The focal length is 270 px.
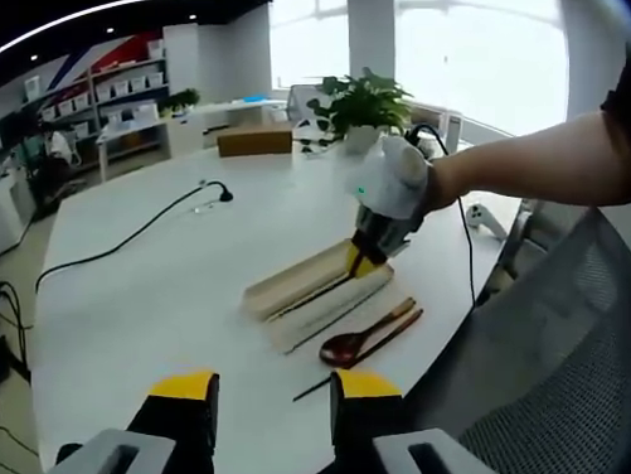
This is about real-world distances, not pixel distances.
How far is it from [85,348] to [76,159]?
190.31 inches

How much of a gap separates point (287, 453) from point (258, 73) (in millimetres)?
5170

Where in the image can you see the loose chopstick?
[312,388]

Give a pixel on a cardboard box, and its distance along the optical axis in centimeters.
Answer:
[257,143], 101.0 centimeters

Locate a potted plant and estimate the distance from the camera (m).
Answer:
(363, 107), 0.954 m

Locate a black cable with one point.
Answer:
(124,242)

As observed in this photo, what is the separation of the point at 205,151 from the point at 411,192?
1129mm

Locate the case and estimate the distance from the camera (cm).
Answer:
[300, 284], 41.0 cm

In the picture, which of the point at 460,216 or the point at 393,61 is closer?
the point at 460,216

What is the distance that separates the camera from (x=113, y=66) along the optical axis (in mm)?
3271

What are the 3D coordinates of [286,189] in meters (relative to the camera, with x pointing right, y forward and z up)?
(-0.081, 0.745, 0.134)

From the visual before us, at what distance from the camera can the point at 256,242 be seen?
521 mm

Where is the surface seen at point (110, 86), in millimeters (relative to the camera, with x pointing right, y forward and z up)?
(-3822, 3378, 3042)

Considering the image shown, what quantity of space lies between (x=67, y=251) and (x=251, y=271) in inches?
20.48

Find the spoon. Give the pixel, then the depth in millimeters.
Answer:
(359, 341), 328 millimeters

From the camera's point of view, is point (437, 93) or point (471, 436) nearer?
point (471, 436)

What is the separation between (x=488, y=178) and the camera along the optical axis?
0.844 ft

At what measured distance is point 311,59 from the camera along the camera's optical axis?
10.703 feet

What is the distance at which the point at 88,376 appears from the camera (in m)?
0.232

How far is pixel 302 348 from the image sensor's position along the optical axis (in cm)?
32.6

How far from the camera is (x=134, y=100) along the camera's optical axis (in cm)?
379.5

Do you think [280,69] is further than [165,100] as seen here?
Yes

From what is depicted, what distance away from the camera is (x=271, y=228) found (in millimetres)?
565
